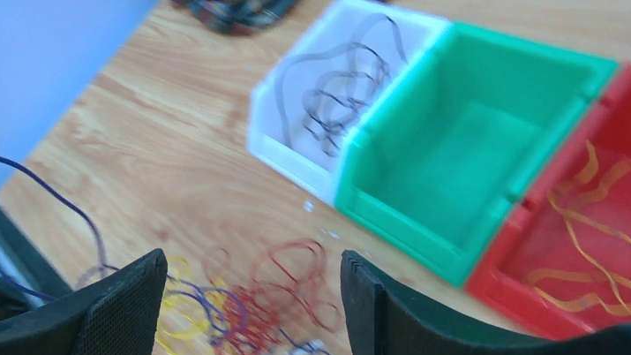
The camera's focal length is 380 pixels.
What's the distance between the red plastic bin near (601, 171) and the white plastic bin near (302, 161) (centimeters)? Straight line: 23.8 cm.
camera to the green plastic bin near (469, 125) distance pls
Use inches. Depth: 13.9 in.
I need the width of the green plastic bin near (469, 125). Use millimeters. I'd put it at 123 mm.
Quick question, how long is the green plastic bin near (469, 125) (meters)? My estimate is 0.183 m.
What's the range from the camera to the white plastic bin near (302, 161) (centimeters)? The depth is 35.5 cm.
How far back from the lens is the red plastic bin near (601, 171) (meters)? Looks like 0.295 m.
